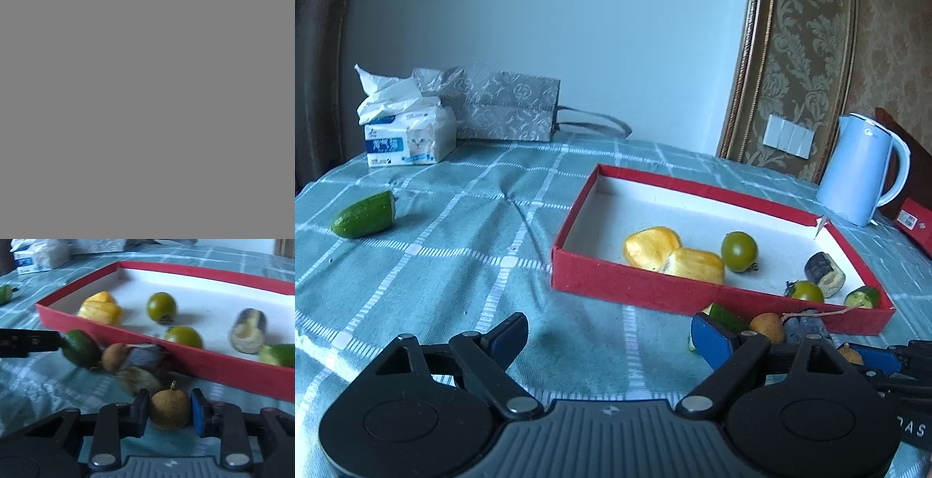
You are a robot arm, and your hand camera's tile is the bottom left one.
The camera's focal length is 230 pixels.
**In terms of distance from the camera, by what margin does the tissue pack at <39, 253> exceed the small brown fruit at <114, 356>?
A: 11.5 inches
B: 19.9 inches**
A: 11.5 inches

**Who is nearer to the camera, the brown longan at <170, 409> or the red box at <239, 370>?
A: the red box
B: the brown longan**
B: the brown longan

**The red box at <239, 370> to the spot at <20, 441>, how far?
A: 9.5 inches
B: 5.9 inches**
B: 5.9 inches

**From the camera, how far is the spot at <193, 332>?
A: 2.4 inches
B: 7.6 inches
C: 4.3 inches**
B: 7.6 inches

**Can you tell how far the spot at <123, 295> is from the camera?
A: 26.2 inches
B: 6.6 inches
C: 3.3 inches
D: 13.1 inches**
D: 13.1 inches

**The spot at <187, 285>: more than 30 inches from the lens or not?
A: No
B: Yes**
A: No

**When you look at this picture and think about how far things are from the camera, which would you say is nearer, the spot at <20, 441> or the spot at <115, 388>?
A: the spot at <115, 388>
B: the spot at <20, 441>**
B: the spot at <20, 441>

